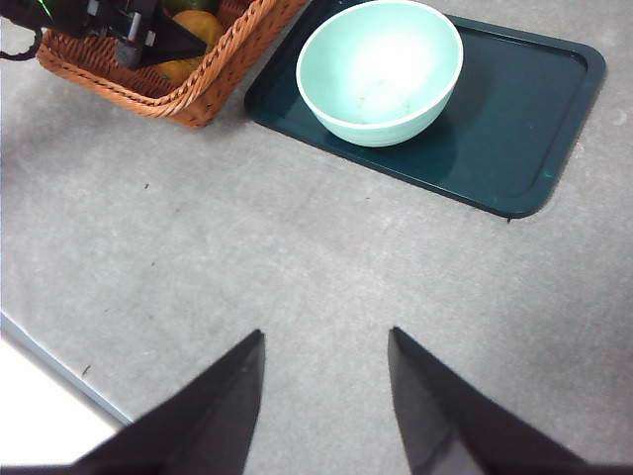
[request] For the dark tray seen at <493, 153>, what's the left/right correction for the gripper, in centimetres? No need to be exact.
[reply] 13 centimetres to the right
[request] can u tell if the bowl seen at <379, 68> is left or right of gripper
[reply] right
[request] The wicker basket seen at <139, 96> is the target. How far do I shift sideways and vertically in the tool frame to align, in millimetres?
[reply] 145 millimetres to the left and 47 millimetres up
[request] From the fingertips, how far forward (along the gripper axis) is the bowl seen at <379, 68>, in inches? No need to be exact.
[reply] approximately 12 inches
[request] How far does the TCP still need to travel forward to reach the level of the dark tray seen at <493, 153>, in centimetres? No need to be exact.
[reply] approximately 23 centimetres
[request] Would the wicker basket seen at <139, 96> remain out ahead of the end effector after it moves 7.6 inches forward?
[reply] yes
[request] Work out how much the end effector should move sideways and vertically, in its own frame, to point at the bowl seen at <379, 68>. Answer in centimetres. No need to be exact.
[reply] 5 centimetres to the right and 7 centimetres up
